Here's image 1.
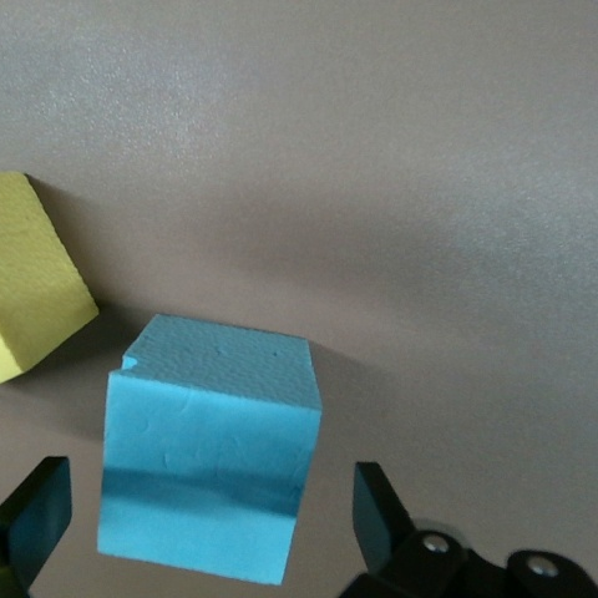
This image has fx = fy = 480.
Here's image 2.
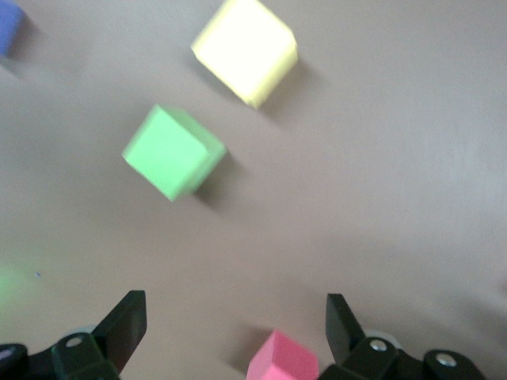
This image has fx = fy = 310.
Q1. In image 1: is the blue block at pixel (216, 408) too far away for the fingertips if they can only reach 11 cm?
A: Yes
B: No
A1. B

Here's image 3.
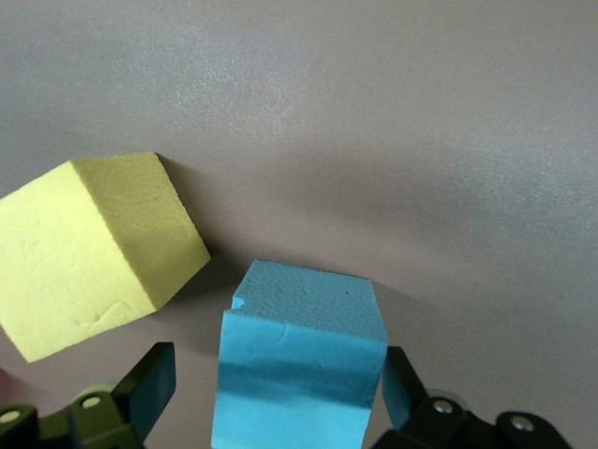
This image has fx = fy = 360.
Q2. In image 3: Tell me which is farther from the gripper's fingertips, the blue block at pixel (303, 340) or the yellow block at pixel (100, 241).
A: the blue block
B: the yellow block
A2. B

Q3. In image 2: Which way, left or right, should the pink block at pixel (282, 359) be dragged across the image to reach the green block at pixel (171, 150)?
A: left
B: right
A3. A

